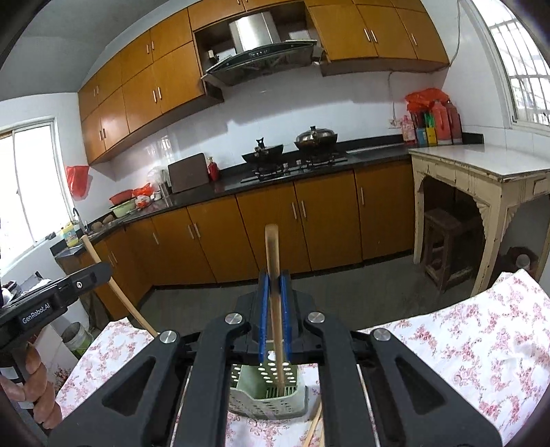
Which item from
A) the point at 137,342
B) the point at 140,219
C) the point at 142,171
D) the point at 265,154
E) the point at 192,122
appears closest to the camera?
the point at 137,342

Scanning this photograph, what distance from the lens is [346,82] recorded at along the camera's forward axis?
4.653ft

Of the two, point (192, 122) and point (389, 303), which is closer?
point (389, 303)

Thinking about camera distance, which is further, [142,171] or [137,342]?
[142,171]

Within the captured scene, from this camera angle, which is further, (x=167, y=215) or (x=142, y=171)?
(x=142, y=171)

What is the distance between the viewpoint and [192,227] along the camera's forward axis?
1.440 m

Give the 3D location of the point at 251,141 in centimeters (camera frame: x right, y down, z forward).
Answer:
(-19.6, -69.9, 171.1)

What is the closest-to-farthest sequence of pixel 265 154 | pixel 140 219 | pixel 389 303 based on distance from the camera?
pixel 389 303 < pixel 265 154 < pixel 140 219

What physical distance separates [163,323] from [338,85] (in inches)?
92.81

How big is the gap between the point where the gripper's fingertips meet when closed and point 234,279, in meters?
1.539

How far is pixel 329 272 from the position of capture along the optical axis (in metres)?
1.493

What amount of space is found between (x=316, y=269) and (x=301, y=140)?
0.907m

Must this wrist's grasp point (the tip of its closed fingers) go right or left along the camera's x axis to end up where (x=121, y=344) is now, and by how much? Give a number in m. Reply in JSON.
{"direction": "left", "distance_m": 0.411}

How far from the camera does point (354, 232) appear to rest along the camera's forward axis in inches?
52.30

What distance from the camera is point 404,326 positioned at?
30.3 cm

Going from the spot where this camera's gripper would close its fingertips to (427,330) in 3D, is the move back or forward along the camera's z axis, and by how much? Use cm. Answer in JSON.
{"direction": "forward", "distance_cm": 14.3}

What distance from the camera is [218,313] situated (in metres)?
1.355

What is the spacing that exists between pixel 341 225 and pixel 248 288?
0.835 meters

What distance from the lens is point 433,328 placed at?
270 mm

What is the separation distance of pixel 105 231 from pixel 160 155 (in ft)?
3.089

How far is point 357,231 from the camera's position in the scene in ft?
4.342

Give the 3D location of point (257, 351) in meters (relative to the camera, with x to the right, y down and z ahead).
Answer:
(-0.006, 0.043, 0.062)

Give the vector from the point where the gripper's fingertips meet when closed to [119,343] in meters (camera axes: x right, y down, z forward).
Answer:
(-0.419, 0.288, 0.258)

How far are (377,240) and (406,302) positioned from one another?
19.06 inches

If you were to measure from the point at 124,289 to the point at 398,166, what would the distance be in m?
2.253

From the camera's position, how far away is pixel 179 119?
165.7 centimetres

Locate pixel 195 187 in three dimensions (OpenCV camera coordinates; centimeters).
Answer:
(-72.5, -33.3, 183.7)
